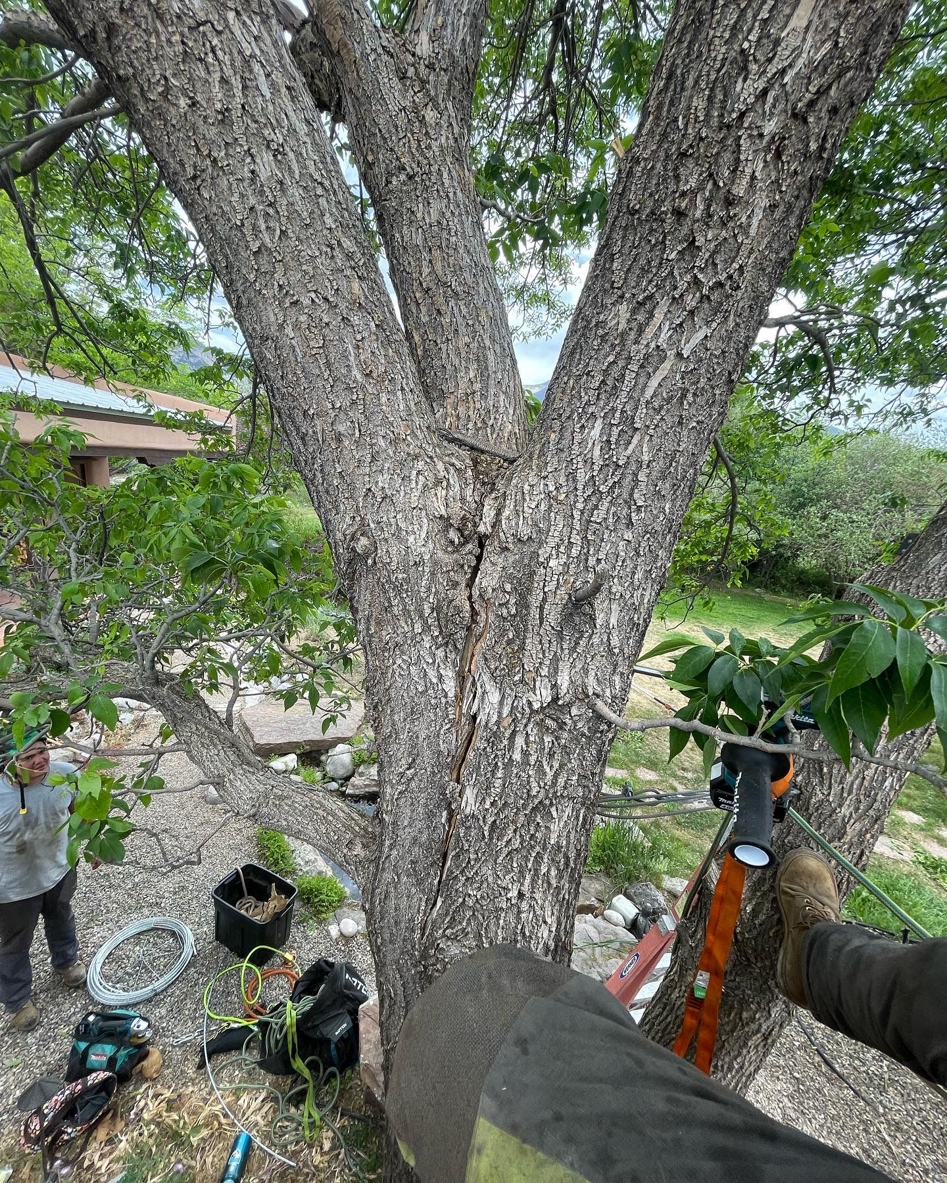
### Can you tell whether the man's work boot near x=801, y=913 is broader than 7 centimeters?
Yep.

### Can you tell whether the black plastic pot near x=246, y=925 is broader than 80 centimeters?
Nope.

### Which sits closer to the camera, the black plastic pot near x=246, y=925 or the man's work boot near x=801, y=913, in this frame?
The man's work boot.

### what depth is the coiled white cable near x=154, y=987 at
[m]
2.118 meters.

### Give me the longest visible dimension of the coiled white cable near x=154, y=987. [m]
0.416 meters.

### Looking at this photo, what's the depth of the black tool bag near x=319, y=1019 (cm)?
184.6 centimeters.

